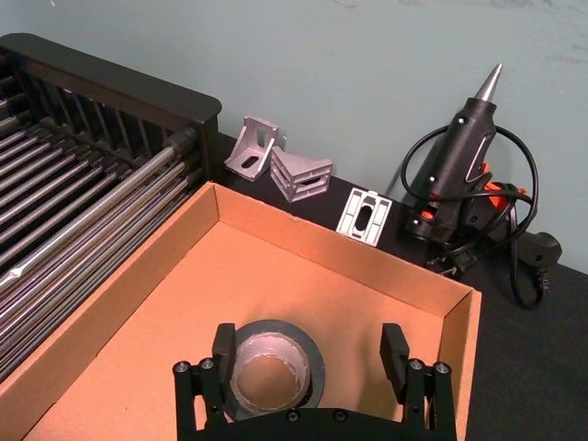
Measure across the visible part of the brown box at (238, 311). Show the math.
Real span ≈ 22.7 cm
Endpoints: (74, 312), (478, 311)
Span in pixels = √((478 - 74)² + (312 - 311)²) = 404 px
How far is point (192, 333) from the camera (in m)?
0.23
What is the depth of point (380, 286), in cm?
25.6
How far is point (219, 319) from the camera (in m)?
0.24
